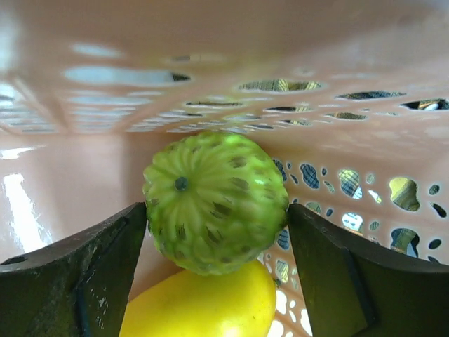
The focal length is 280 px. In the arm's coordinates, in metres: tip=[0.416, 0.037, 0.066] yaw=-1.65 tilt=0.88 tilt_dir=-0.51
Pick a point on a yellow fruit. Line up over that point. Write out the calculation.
Yellow fruit: pixel (191, 305)
Going straight down, the gripper lands at: (217, 208)
Gap right in the image ≈ -0.016 m
Gap up in the image ≈ -0.050 m
Image right, in the arm's axes = (cos(yaw), sin(yaw)) = (cos(-1.65), sin(-1.65)) = (-0.079, -0.997)
Image up, in the arm's axes = (-sin(yaw), cos(yaw)) = (0.997, -0.079)
Move = gap right * image right + gap up * image up = -0.016 * (-0.079, -0.997) + (-0.050) * (0.997, -0.079) = (-0.049, 0.020) m
Goal = tip + move = (0.416, 0.037) + (-0.049, 0.020) = (0.367, 0.057) m
Length of the move = sqrt((-0.049)^2 + 0.020^2) = 0.053 m
Already lined up (within 0.02 m)? 0.053 >= 0.02, so no
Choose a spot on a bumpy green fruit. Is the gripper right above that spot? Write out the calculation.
Bumpy green fruit: pixel (215, 193)
Going straight down, the gripper lands at: (217, 208)
Gap right in the image ≈ -0.012 m
Gap up in the image ≈ 0.013 m
Image right, in the arm's axes = (cos(yaw), sin(yaw)) = (cos(-1.65), sin(-1.65)) = (-0.079, -0.997)
Image up, in the arm's axes = (-sin(yaw), cos(yaw)) = (0.997, -0.079)
Move = gap right * image right + gap up * image up = -0.012 * (-0.079, -0.997) + 0.013 * (0.997, -0.079) = (0.014, 0.011) m
Goal = tip + move = (0.416, 0.037) + (0.014, 0.011) = (0.430, 0.048) m
Length of the move = sqrt(0.014^2 + 0.011^2) = 0.018 m
Lined up (within 0.02 m)? 0.018 < 0.02, so yes
